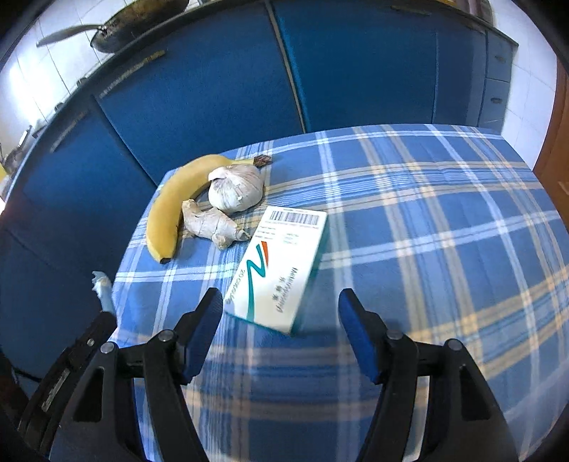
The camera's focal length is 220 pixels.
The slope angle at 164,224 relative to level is 40°.
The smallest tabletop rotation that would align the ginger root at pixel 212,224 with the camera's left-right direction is 36°.
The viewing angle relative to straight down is 39°.
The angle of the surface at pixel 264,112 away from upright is 1°.
